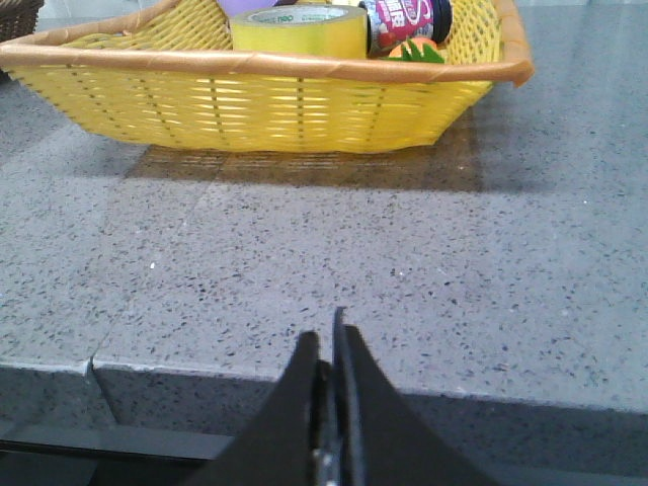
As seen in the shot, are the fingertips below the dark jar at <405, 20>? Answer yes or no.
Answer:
Yes
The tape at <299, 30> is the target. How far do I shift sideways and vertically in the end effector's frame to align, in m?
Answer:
0.02 metres to the left / 0.08 metres up
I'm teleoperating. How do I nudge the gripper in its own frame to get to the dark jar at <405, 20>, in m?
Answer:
0.07 metres to the right / 0.09 metres up / 0.39 metres forward
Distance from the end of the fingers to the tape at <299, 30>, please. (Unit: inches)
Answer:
~12 inches
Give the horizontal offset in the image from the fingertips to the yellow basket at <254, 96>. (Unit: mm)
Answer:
39 millimetres to the left
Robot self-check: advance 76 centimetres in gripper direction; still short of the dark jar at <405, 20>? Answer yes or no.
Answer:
No
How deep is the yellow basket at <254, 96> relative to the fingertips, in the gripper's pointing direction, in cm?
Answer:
~18 centimetres
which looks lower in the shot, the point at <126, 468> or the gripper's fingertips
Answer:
The point at <126, 468>
